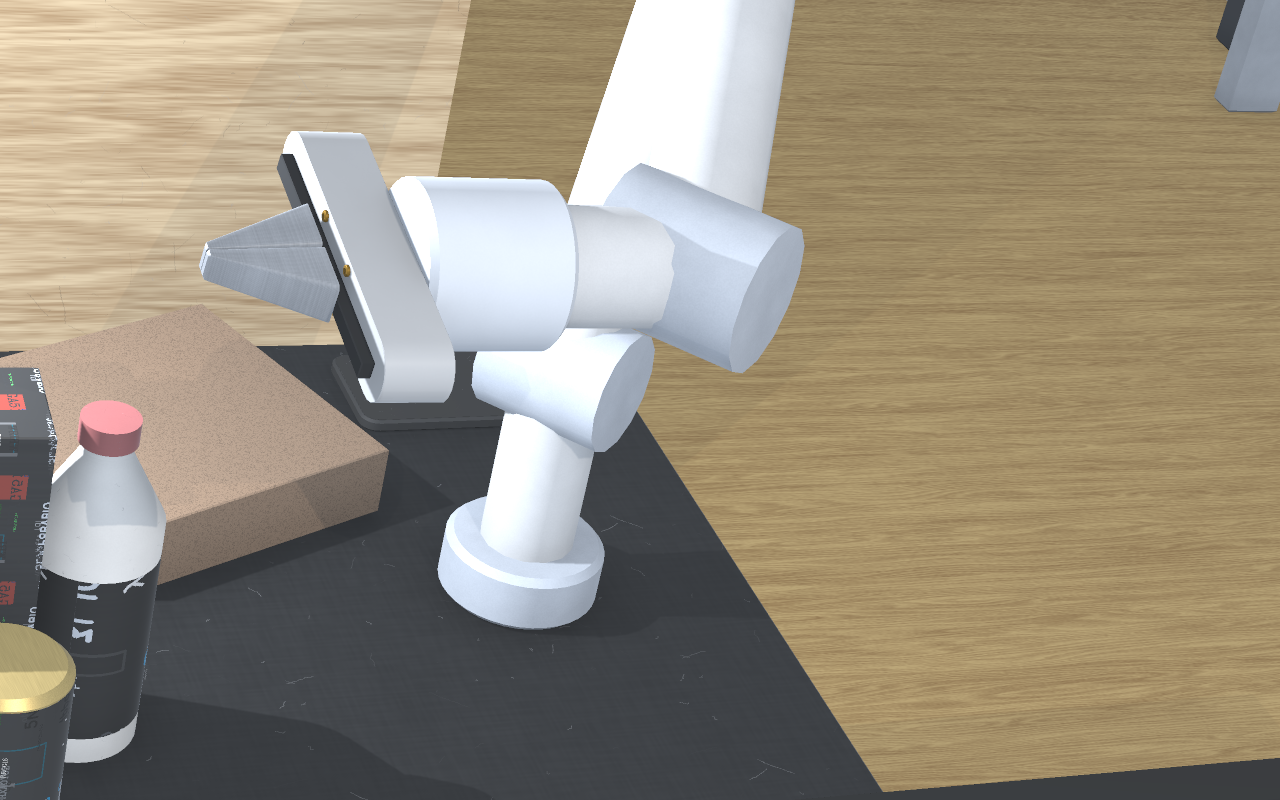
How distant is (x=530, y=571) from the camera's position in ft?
5.746

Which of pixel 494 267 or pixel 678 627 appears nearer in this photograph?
pixel 494 267

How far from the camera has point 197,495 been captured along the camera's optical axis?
1734 mm

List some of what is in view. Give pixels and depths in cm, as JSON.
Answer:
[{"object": "box", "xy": [215, 434], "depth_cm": 179.0}]

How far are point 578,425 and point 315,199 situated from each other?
1.293ft

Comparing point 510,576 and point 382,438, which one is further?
point 382,438

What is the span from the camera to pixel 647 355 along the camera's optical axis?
1.724 meters

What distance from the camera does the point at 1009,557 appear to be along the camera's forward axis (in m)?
3.083

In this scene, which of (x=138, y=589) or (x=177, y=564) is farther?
(x=177, y=564)

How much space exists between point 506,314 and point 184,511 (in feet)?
1.507

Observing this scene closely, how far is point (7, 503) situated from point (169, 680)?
223 mm

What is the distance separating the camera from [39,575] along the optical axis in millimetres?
1494

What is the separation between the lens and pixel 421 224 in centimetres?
130.2

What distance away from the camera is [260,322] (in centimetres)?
235.8

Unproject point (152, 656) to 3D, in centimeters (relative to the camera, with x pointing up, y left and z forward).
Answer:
(-13.6, 25.8, 167.5)

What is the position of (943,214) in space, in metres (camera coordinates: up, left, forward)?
(0.217, -0.355, 3.698)

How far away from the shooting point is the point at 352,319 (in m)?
1.281

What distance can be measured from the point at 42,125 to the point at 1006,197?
1785mm
